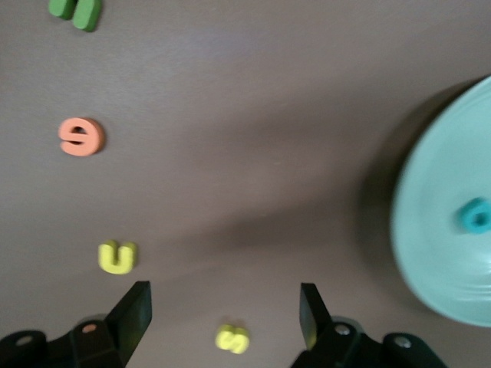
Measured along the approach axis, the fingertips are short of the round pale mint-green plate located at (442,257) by 6.6 centimeters.
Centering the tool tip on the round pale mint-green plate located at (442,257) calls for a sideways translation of 16.5 centimeters right.
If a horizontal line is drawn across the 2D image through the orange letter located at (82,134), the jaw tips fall below it.
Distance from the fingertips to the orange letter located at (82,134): 14.0 centimeters.
